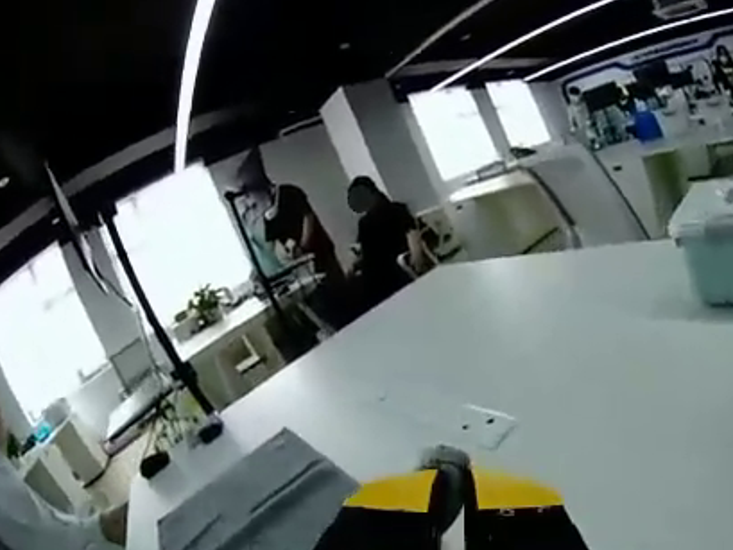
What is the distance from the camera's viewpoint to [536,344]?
1.758ft

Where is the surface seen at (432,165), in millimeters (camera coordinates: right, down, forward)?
(859, -1491, 4940)

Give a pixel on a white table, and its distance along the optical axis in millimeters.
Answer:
(599, 364), 408 millimeters

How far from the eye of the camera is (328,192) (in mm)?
5026

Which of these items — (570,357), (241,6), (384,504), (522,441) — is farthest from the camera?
(241,6)

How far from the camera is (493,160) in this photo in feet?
18.10

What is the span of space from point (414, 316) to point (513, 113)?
5962 millimetres

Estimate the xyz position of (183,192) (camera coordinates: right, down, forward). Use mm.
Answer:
(-2366, -1050, 4361)

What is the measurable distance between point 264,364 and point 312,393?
10.450ft

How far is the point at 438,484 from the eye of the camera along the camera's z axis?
9.5cm

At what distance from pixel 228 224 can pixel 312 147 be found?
1537 mm

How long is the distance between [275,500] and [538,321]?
20.40 inches

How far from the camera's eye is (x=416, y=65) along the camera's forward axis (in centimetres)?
474.2

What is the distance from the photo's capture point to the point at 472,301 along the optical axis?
83.8cm

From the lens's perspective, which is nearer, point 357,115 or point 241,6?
point 241,6

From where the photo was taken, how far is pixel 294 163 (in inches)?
193.62

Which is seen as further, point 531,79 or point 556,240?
point 531,79

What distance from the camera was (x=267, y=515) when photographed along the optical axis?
0.43 metres
